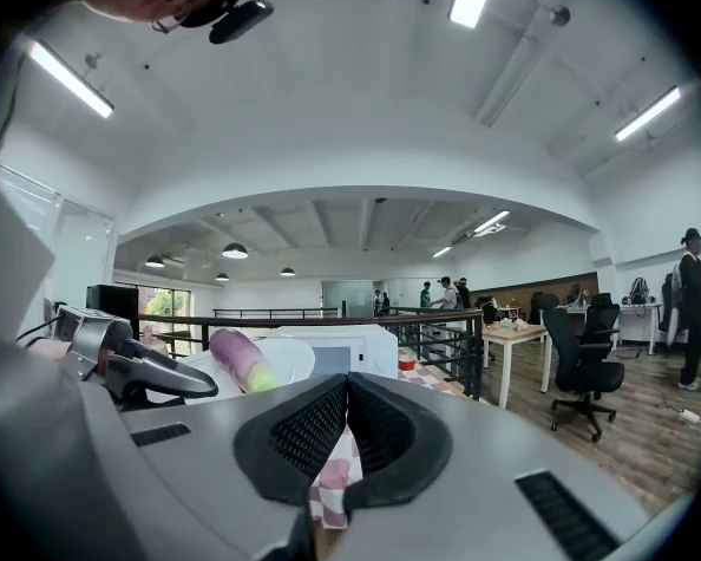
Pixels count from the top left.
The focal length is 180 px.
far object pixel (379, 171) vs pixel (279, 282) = pixel (279, 282)
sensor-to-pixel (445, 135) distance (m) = 1.64
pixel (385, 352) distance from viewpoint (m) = 0.50
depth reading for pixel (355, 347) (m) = 0.54
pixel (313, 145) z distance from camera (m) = 1.60
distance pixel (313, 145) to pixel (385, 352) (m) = 2.03
